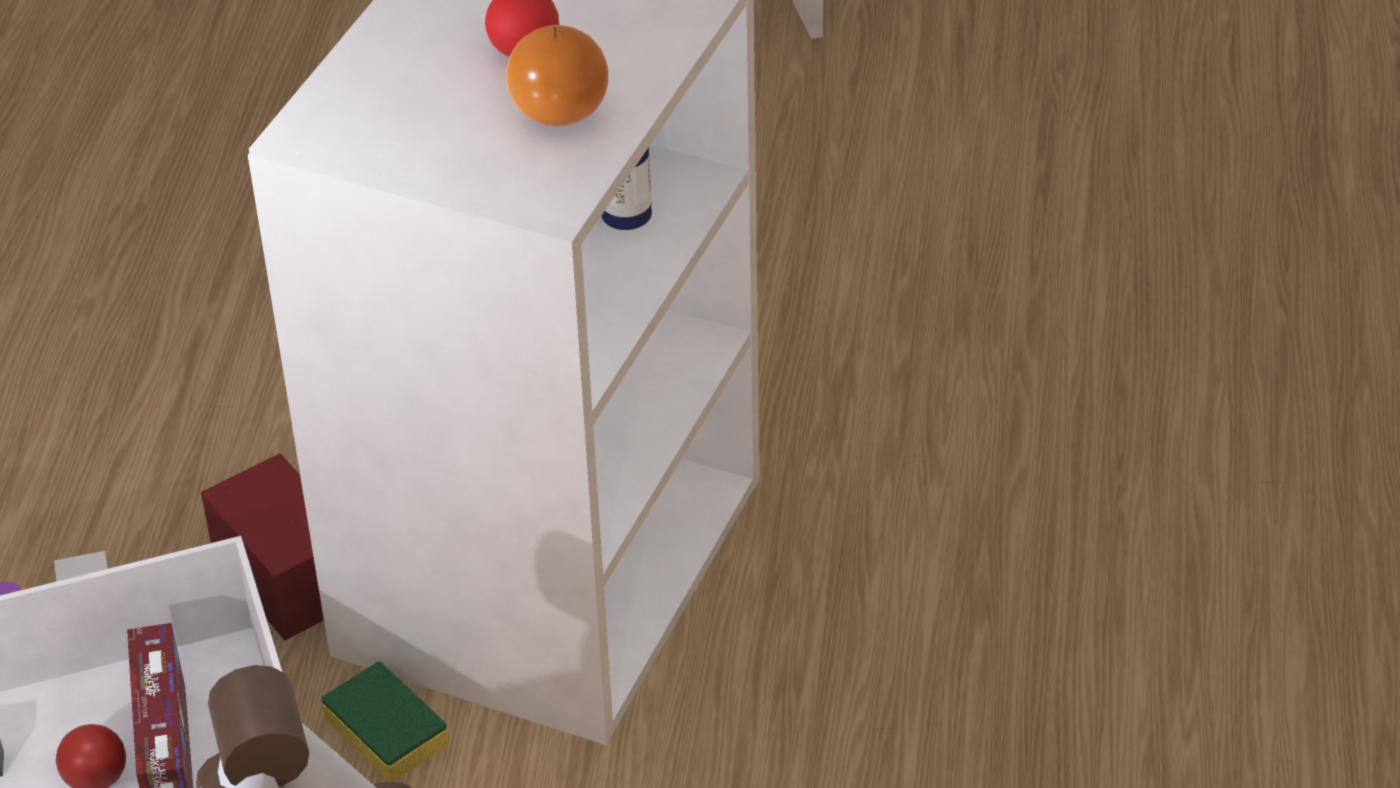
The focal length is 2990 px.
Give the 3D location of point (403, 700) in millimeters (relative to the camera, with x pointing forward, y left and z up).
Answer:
(2697, 267, -276)

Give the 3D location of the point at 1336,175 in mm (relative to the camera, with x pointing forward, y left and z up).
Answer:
(3244, -690, 237)

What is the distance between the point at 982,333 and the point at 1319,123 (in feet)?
1.695

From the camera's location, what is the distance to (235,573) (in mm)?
2747

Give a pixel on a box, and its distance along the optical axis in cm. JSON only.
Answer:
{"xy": [159, 709], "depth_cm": 261.6}

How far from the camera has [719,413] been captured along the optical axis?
2.866 m

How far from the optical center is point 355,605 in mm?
2708

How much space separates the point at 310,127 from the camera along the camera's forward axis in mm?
2387

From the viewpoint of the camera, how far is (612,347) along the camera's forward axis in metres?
2.478

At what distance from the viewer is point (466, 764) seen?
268.1 centimetres

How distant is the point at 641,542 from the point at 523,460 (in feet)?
1.305

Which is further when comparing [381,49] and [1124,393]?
[1124,393]

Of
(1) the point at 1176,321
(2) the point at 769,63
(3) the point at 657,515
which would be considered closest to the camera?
(3) the point at 657,515

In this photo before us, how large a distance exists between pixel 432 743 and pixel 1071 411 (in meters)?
0.747

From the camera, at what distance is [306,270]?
2426 millimetres

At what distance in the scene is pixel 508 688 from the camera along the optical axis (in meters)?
2.697

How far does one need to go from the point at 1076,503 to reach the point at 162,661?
886 mm

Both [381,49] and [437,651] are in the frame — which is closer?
[381,49]
